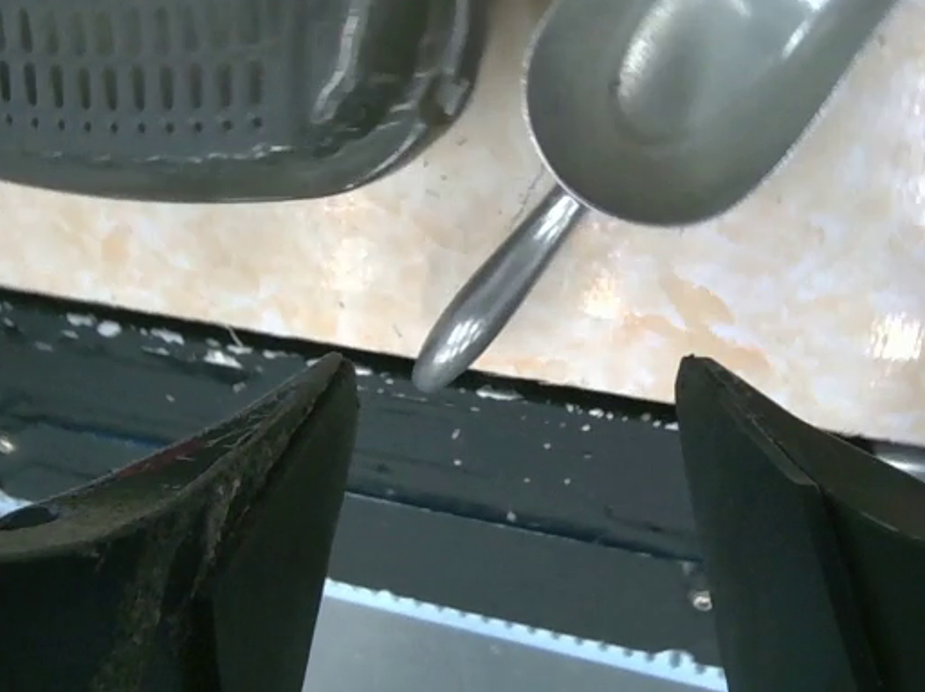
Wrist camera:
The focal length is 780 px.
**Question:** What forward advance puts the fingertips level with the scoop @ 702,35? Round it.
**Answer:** 14 centimetres.

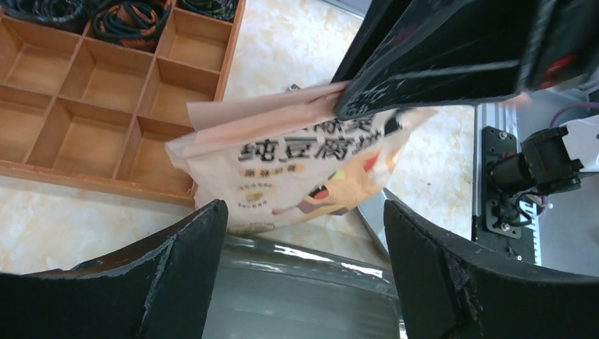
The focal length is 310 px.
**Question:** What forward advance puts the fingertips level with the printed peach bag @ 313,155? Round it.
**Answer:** 6 centimetres.

